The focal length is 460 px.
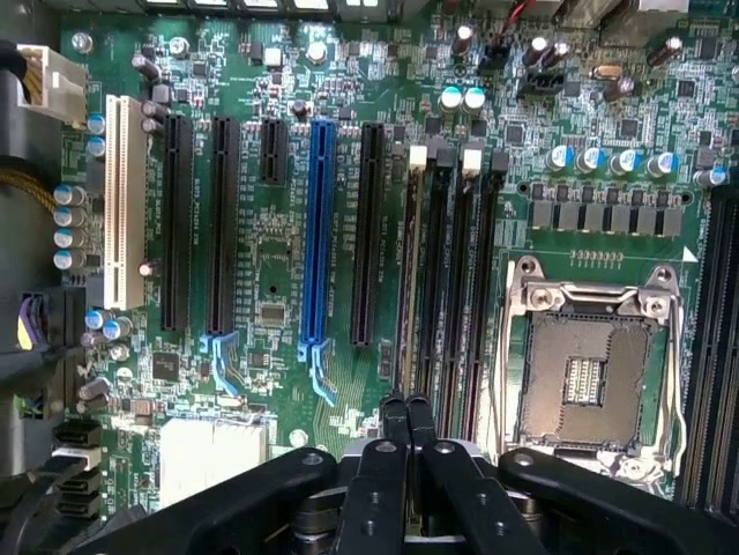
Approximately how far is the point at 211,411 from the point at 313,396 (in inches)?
1.84

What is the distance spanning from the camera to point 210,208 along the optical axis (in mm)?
191

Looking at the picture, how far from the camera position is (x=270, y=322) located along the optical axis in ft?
0.649

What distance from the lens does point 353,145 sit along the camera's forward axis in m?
0.189

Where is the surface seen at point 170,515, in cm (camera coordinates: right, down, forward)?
(-3.5, 4.1, 8.0)

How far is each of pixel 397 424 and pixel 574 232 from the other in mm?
113

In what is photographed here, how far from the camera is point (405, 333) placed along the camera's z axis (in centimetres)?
19.3

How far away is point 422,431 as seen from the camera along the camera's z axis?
129mm

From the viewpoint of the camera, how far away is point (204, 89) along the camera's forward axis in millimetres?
190

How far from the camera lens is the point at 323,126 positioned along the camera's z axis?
0.181 m

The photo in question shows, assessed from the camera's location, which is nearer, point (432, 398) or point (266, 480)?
point (266, 480)

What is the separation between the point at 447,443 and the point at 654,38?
6.93 inches

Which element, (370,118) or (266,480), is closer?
(266,480)

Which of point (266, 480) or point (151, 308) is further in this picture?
point (151, 308)

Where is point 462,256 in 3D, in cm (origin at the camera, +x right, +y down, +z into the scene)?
(3.9, -1.1, 18.7)

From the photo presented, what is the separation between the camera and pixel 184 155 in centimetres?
18.6

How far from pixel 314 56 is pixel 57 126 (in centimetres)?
11.5

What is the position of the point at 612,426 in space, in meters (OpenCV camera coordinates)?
(0.104, 0.061, 0.192)

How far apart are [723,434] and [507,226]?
0.127 m

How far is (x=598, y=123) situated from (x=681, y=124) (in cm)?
3.3

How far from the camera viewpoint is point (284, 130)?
0.609 ft
